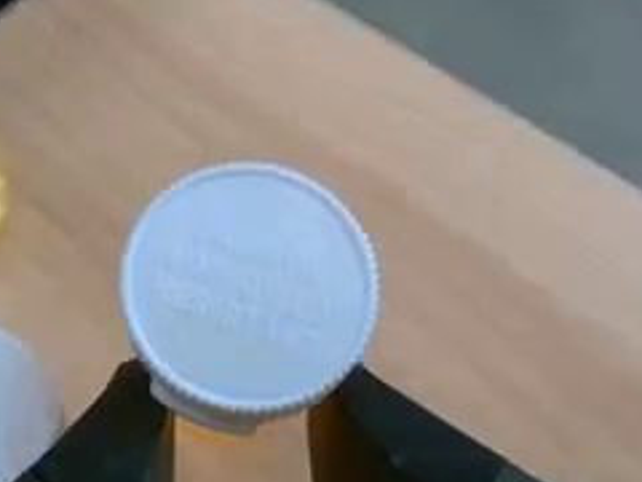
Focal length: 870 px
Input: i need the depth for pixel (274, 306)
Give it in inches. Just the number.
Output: 3.4
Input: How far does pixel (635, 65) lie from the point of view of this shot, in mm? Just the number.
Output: 1533
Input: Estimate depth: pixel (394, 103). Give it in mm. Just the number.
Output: 196
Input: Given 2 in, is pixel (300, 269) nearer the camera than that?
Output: no
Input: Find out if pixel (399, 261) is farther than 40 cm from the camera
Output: no
